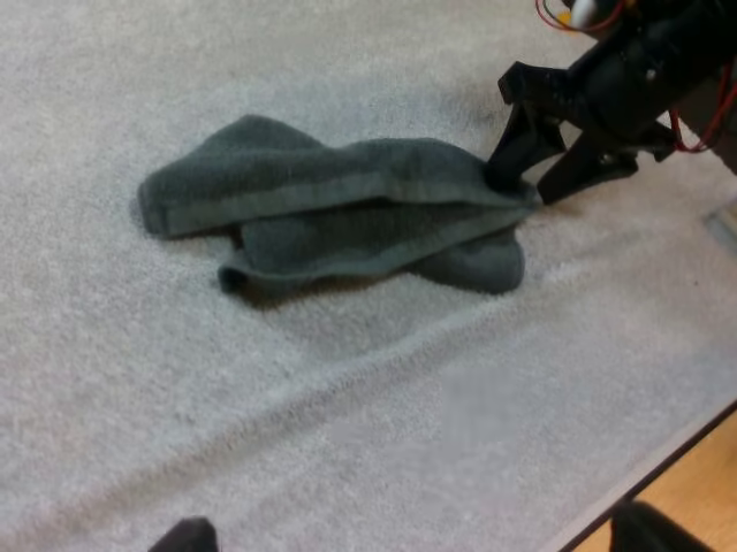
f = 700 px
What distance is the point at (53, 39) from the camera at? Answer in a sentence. From the lens, the point at (53, 39) is about 498 millimetres away.
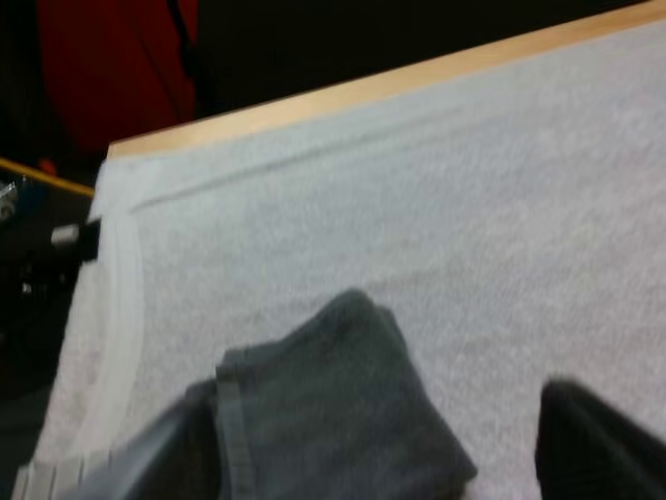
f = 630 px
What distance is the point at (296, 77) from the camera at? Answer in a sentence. From the lens, the point at (296, 77) is about 1097 millimetres away.
